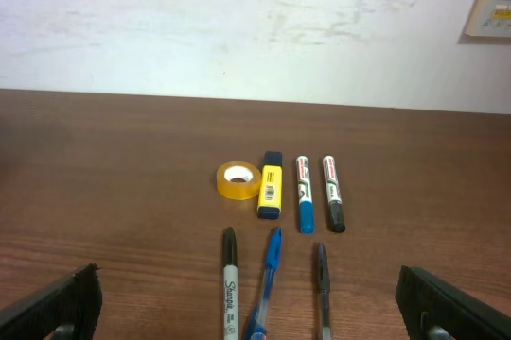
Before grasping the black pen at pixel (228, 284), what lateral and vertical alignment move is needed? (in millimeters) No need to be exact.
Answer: 21 mm to the left, 130 mm down
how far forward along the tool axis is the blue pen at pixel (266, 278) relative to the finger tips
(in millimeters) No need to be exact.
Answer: 138 mm
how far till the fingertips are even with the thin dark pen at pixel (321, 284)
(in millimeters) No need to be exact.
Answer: 134 mm
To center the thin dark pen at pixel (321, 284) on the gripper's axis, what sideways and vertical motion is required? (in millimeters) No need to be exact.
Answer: 61 mm to the right, 136 mm down
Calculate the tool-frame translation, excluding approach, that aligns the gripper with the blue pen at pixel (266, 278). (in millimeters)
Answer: 12 mm to the right, 132 mm down
